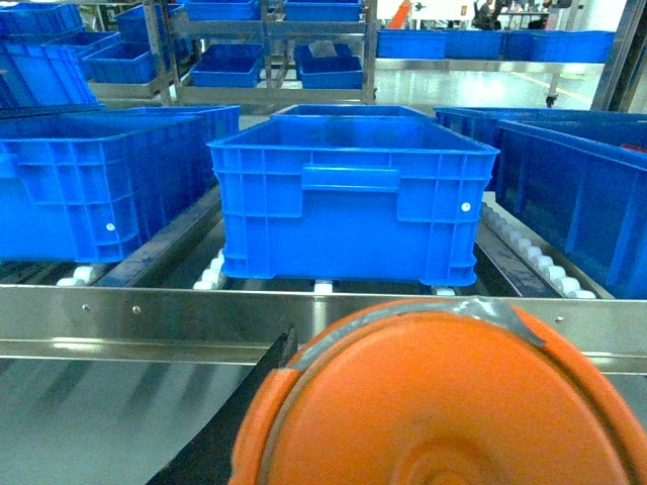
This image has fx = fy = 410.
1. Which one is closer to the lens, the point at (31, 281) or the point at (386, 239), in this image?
The point at (386, 239)
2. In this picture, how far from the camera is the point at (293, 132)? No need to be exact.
Approx. 0.81 m
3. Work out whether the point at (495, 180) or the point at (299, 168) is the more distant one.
The point at (495, 180)
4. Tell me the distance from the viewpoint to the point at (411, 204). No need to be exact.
Approx. 0.44 m
